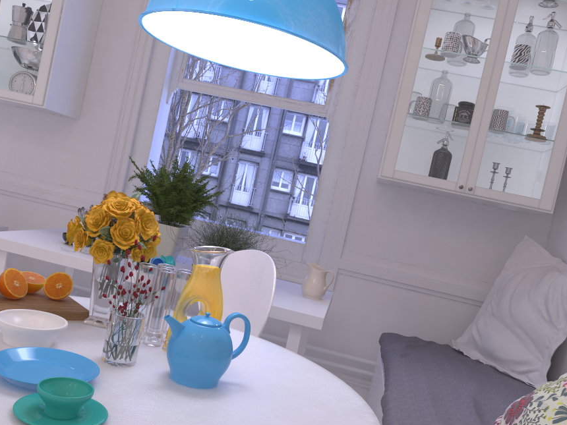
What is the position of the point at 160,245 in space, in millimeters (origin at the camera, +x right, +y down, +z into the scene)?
(-595, 160, 2816)

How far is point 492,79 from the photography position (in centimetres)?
279

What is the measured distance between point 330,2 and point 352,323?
2170 millimetres

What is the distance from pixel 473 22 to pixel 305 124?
3916 millimetres

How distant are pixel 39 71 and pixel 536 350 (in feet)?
9.23

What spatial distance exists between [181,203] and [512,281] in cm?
165

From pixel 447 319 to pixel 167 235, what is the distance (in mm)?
1582

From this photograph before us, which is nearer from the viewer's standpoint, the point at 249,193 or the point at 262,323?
the point at 262,323

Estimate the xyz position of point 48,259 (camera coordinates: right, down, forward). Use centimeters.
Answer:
(-99, 20, 243)

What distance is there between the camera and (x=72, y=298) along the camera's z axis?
1.59 metres

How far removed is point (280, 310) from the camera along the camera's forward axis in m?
2.30

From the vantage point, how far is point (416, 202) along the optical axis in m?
3.22

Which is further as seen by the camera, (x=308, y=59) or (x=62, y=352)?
(x=308, y=59)

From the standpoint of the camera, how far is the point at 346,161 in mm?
3274

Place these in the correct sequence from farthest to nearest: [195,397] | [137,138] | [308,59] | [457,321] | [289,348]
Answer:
[137,138]
[457,321]
[289,348]
[308,59]
[195,397]

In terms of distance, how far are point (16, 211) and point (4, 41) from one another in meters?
1.01

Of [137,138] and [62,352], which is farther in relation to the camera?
[137,138]

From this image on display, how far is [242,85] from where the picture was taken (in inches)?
138

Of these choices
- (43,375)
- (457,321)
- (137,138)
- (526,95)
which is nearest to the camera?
(43,375)

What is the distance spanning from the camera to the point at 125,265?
4.79 ft

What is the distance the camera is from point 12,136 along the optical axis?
3.55m

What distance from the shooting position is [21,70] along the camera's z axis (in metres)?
3.11

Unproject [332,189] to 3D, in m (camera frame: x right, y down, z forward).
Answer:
(0.28, -0.13, 3.32)
